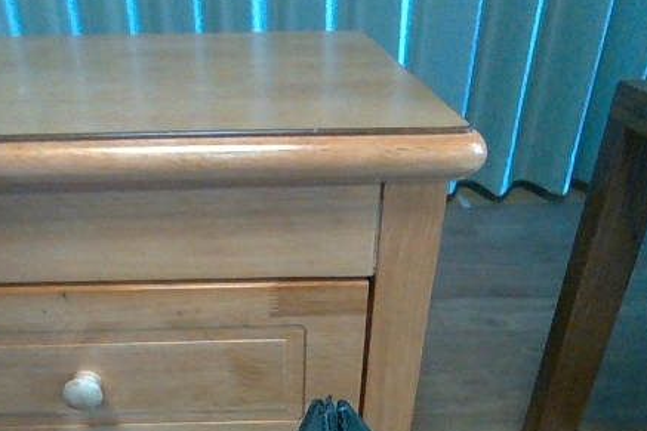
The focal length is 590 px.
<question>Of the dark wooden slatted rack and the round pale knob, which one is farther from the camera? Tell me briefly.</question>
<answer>Probably the dark wooden slatted rack.</answer>
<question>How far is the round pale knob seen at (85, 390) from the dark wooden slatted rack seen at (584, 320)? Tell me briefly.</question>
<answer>approx 51 cm</answer>
